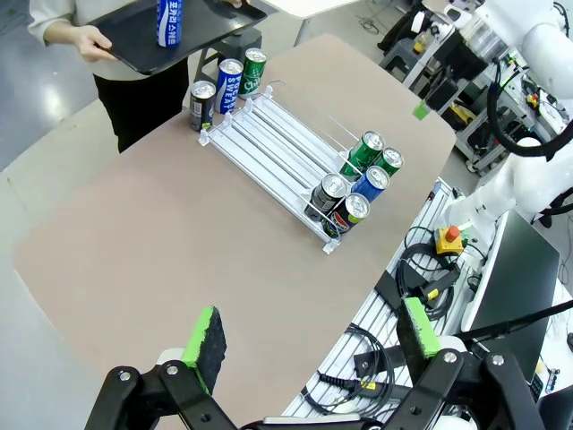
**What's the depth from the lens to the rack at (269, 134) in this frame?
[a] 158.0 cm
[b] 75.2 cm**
b

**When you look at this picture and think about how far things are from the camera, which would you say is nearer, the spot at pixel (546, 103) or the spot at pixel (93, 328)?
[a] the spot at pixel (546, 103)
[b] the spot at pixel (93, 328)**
b

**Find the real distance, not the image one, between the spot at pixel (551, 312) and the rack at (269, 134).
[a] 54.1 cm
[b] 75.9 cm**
b

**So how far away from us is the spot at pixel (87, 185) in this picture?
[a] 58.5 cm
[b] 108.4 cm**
a

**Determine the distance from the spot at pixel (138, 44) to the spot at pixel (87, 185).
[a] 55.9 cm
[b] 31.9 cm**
b

